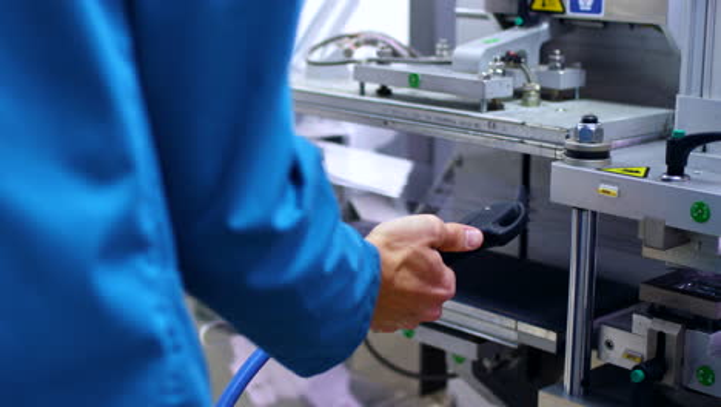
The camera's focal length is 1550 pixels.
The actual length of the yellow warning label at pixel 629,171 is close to four centimetres.
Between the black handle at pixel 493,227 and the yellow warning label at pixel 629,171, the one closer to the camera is the black handle.
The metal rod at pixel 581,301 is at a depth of one hundred forty-nine centimetres.
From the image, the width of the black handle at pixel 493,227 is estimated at three centimetres.
